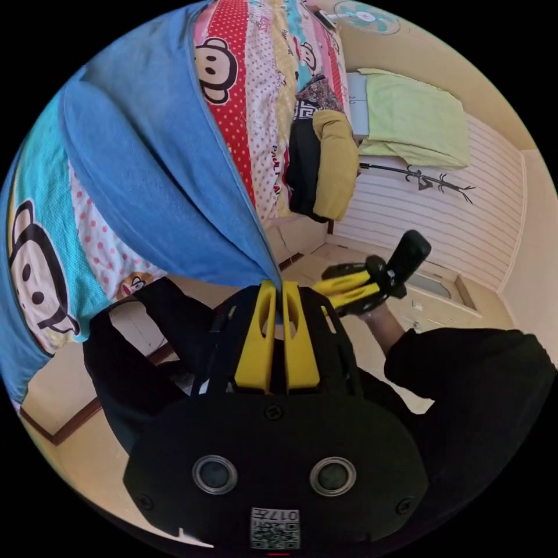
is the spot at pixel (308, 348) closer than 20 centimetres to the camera Yes
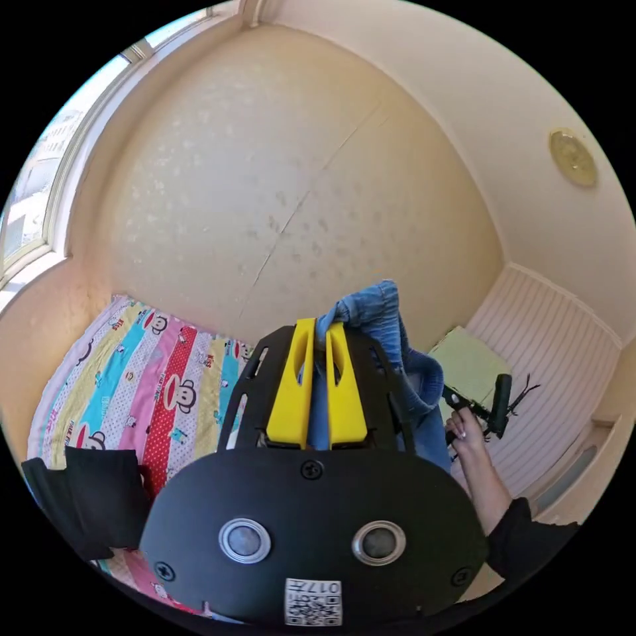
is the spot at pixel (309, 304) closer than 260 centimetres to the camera Yes
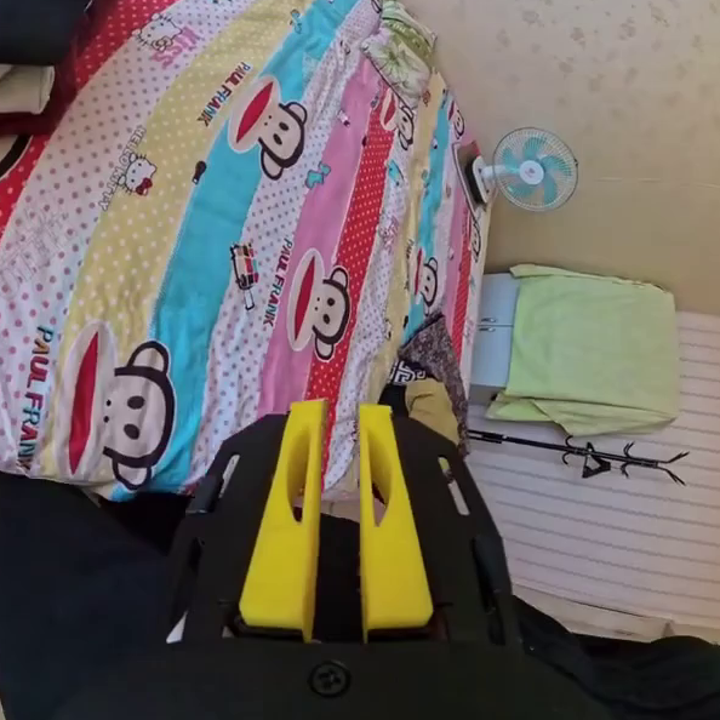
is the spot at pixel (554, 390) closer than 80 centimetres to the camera No
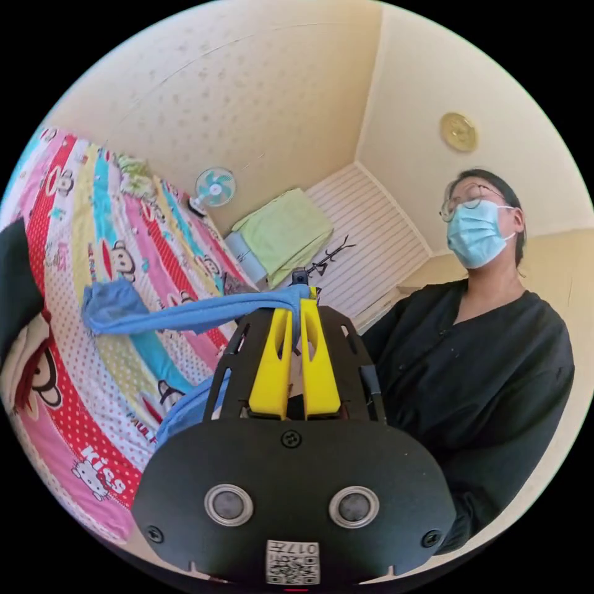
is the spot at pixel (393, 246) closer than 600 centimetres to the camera Yes
